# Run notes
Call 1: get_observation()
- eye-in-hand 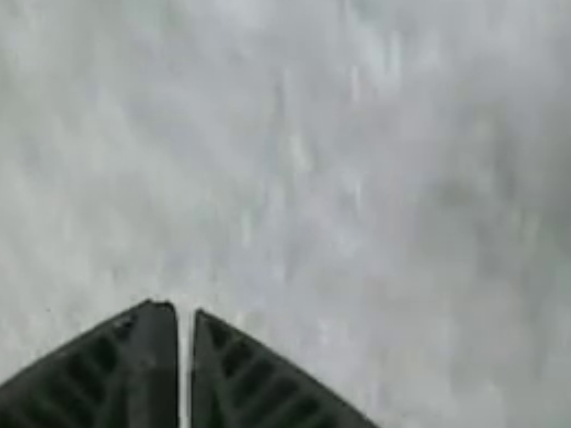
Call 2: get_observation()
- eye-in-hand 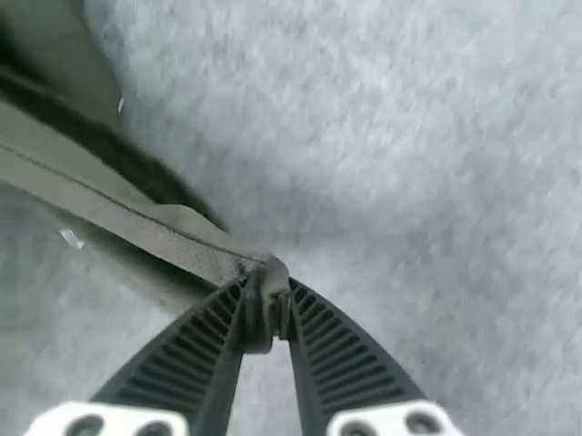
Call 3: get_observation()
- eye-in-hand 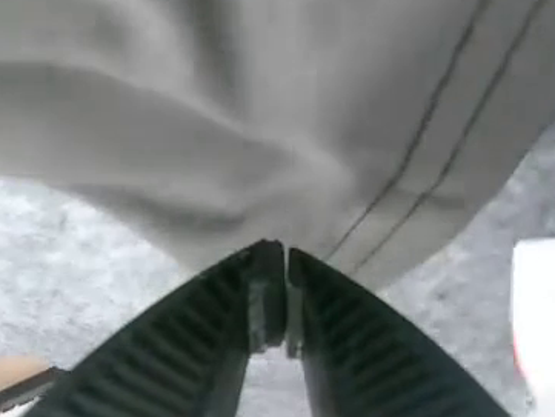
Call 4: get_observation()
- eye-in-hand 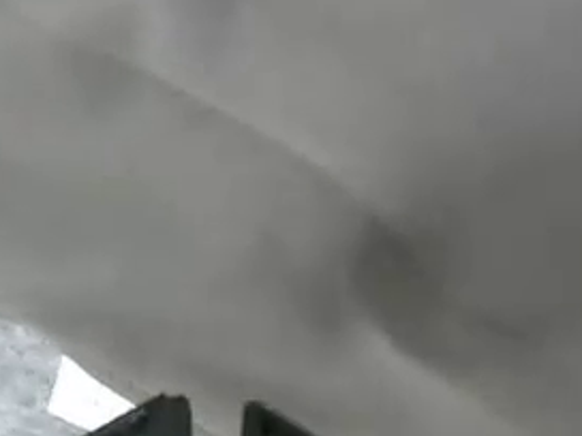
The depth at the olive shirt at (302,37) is 14.3 cm.
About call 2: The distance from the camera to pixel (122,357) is 23.4 cm.
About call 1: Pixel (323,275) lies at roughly 23.8 cm from the camera.
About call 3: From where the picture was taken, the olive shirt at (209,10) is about 12.7 cm away.
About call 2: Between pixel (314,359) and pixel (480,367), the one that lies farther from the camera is pixel (480,367).
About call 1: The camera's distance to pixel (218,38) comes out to 22.1 cm.
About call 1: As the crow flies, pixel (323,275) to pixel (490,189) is 4.5 cm.
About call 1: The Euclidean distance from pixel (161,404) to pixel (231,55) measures 11.5 cm.
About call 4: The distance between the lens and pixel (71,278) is 16.4 cm.
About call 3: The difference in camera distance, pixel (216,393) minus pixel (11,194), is -8.7 cm.
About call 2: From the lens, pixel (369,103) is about 24.0 cm away.
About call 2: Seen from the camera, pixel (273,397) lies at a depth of 25.2 cm.
